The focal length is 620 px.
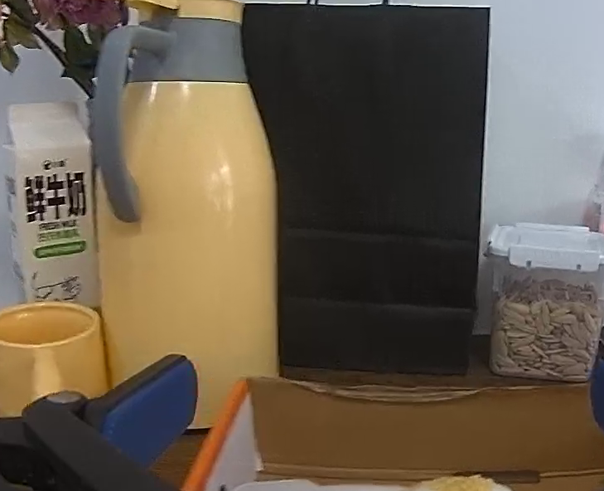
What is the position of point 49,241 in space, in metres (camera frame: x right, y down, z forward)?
(-0.228, -0.001, 0.524)

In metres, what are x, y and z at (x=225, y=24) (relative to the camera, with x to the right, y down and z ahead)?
(-0.058, -0.158, 0.426)

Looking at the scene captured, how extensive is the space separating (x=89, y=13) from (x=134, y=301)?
236 millimetres

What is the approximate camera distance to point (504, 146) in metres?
0.616

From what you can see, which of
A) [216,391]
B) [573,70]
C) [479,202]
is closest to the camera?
[216,391]

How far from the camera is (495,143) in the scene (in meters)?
0.617

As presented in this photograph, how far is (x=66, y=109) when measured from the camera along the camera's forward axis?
1.787ft

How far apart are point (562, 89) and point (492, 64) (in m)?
0.081

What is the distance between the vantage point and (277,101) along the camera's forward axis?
54.4 centimetres

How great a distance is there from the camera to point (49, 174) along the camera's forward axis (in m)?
0.514

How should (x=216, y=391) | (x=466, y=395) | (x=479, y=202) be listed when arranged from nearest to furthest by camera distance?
1. (x=466, y=395)
2. (x=216, y=391)
3. (x=479, y=202)

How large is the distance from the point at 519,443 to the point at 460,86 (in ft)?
0.962

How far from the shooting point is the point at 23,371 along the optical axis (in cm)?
39.2

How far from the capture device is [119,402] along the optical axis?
0.366 feet

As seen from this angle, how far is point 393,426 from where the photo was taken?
374mm

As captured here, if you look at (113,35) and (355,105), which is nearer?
(113,35)

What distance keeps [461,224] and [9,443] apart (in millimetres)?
473

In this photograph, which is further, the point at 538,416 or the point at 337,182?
the point at 337,182

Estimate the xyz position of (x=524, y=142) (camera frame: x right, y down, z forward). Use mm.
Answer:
(232, -107, 612)

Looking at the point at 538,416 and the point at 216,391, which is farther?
the point at 216,391

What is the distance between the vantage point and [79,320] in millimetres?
471

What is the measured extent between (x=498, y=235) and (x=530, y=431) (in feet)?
0.762

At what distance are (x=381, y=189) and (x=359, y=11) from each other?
0.521ft
